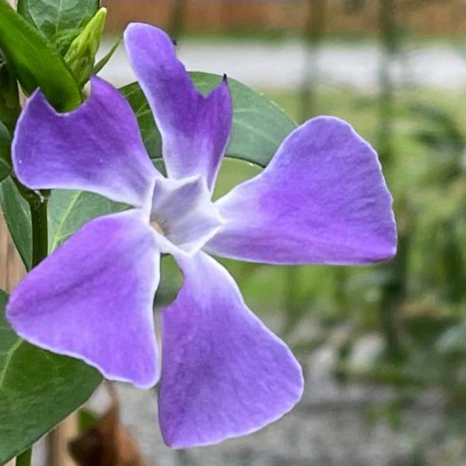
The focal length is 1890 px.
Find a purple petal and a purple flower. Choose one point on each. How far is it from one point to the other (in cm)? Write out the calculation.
Purple petal: at (220, 362), depth ≈ 20.8 cm
Purple flower: at (191, 232), depth ≈ 21.3 cm
Difference in the image plane ≈ 1.5 cm
Depth difference = 21.3 − 20.8 = 0.5 cm
Total distance = √(difference in the image plane² + depth difference²) = √(1.5² + 0.5²) = 1.6 cm
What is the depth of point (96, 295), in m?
0.201
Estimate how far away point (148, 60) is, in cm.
20.7
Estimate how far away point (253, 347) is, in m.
0.210
